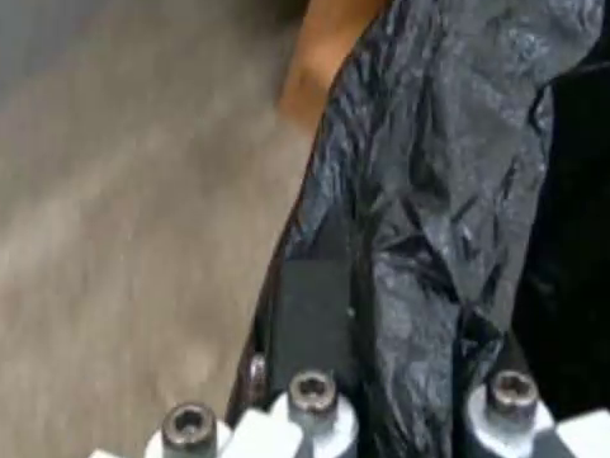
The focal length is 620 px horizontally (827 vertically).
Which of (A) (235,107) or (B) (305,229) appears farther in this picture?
(A) (235,107)

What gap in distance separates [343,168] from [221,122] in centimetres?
53.6

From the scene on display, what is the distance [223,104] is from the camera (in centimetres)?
67.2

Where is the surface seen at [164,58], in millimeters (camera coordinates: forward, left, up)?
(676, 152, 138)

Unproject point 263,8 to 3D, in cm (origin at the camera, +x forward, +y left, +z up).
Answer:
(78.6, 5.3, 20.8)

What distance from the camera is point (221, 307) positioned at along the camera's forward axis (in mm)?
538

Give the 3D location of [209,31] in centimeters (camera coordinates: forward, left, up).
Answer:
(72.9, 11.1, 17.3)

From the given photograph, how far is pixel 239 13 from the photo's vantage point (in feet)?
2.511

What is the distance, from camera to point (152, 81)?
651 millimetres

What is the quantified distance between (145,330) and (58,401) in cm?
8.0

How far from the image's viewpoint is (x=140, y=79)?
0.647 m

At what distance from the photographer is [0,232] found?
50.1 centimetres

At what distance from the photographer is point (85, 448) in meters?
0.437

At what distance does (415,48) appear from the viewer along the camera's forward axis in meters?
0.128

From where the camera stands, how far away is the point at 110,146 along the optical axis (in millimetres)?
588

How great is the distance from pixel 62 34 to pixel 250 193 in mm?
216

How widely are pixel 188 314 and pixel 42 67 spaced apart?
9.53 inches

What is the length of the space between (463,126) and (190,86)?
582mm
